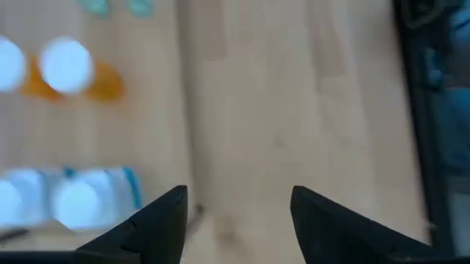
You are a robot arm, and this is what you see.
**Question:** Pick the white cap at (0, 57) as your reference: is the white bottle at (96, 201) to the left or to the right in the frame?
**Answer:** Right

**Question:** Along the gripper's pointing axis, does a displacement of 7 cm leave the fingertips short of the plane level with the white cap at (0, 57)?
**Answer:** Yes

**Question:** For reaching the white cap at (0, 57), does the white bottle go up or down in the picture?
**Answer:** Up

